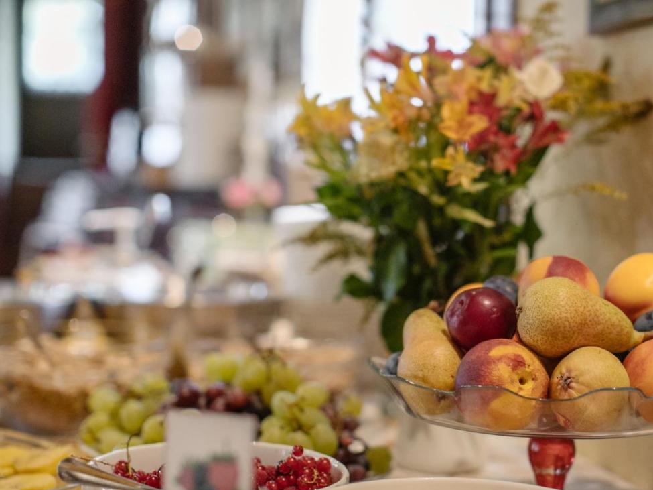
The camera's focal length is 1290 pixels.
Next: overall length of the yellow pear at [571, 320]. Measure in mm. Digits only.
108
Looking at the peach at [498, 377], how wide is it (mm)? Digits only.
72
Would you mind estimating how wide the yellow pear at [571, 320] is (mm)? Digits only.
57
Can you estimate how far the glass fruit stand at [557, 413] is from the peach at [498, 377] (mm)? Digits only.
55
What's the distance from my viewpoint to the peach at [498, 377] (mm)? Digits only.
1016
